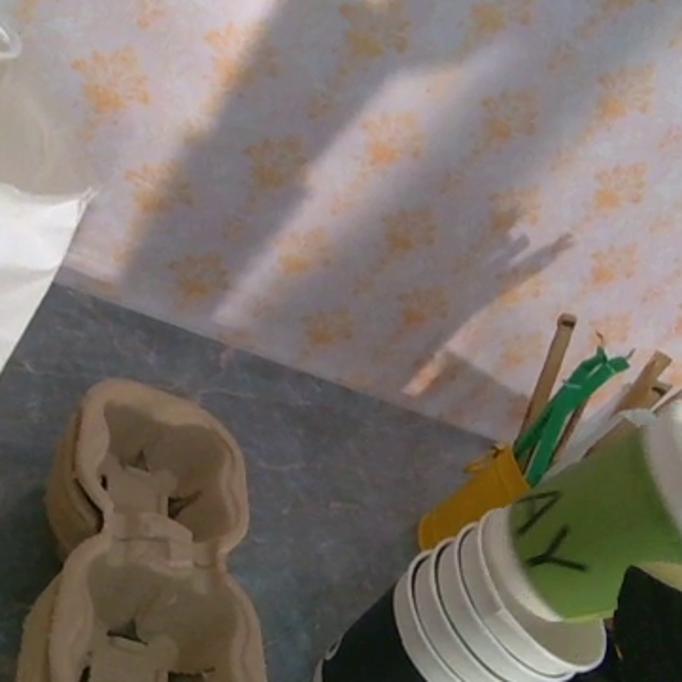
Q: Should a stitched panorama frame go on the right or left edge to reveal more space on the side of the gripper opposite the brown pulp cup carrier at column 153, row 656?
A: right
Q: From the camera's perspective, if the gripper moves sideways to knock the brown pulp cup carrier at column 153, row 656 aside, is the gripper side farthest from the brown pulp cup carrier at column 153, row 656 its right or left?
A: right
